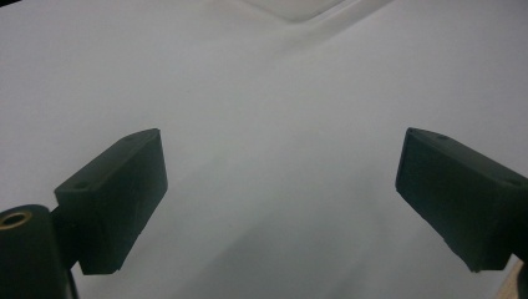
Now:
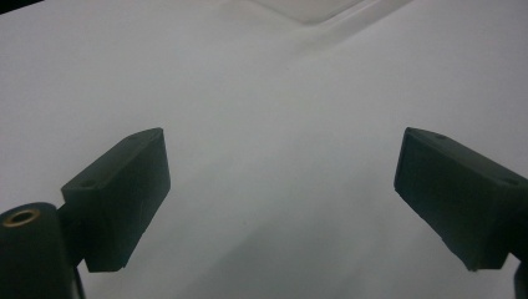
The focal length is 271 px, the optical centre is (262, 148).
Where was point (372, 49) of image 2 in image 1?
[359, 46]
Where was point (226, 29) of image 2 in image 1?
[213, 28]
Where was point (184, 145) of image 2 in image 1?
[176, 145]
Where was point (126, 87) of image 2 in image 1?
[114, 89]
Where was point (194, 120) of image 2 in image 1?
[185, 120]
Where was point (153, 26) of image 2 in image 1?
[140, 26]
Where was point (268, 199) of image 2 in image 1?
[261, 197]
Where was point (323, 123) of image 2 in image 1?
[312, 121]
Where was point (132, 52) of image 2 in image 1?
[119, 53]
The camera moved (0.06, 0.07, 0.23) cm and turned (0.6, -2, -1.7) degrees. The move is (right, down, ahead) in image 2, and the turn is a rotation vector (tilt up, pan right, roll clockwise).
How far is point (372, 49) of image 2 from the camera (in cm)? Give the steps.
Same point in image 1: (359, 46)
Lens distortion: small
With the camera's turn undone = (359, 46) rotated by (-0.6, 2, 1.7) degrees = (372, 51)
Disparity in y = 51 - 49 = 2 px, too small to triangulate
Estimated depth ≈ 21.0 cm
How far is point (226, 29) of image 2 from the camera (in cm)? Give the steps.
Same point in image 1: (213, 28)
Lens distortion: small
With the camera's turn undone = (213, 28) rotated by (-0.6, 2, 1.7) degrees = (226, 31)
Disparity in y = 31 - 29 = 2 px, too small to triangulate
Estimated depth ≈ 25.2 cm
